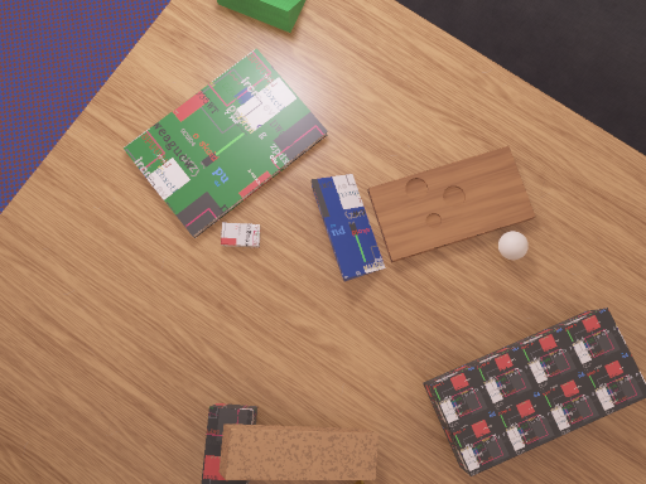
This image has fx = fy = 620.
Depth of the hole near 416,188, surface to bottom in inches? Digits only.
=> 0.2
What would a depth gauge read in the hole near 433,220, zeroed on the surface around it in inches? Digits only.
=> 0.2
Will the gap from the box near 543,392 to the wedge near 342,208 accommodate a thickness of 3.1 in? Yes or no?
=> yes
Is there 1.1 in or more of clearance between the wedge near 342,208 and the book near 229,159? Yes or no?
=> yes
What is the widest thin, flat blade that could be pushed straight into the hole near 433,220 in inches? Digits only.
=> 0.9
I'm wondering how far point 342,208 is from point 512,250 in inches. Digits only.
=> 9.4
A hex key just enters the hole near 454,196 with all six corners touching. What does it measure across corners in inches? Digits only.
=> 1.2
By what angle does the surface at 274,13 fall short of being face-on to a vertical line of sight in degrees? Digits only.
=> 89
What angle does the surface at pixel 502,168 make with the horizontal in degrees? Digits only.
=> 0
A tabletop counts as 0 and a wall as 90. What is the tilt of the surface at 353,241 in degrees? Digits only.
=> 33
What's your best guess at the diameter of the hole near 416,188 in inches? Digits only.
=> 1.3
